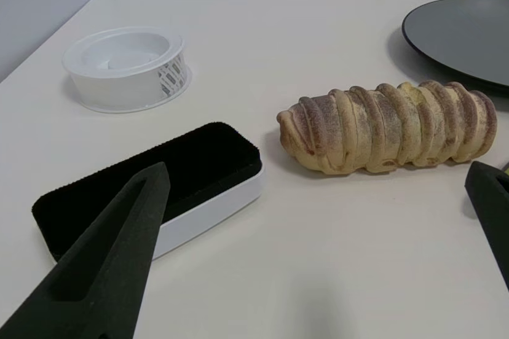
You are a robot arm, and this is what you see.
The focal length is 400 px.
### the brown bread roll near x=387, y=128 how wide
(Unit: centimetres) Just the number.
5.9

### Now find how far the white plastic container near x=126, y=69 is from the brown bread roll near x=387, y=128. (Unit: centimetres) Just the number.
21.4

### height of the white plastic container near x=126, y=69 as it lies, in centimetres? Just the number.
3.4

